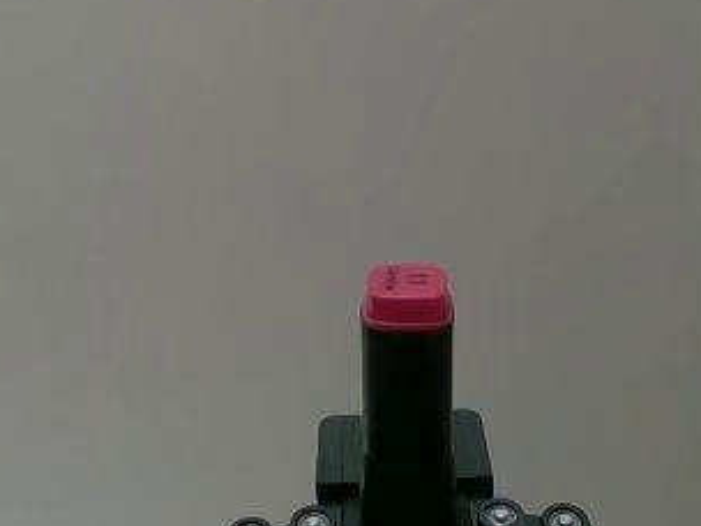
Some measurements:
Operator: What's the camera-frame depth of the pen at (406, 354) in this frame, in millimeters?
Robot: 127 mm
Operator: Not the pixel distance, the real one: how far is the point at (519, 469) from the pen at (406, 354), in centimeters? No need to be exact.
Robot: 19 cm
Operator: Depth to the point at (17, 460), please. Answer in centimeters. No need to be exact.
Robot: 45 cm
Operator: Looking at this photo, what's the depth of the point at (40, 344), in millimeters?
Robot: 418 mm
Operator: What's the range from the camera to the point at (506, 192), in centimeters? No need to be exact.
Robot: 28 cm
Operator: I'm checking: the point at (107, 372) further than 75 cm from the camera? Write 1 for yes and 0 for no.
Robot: 0
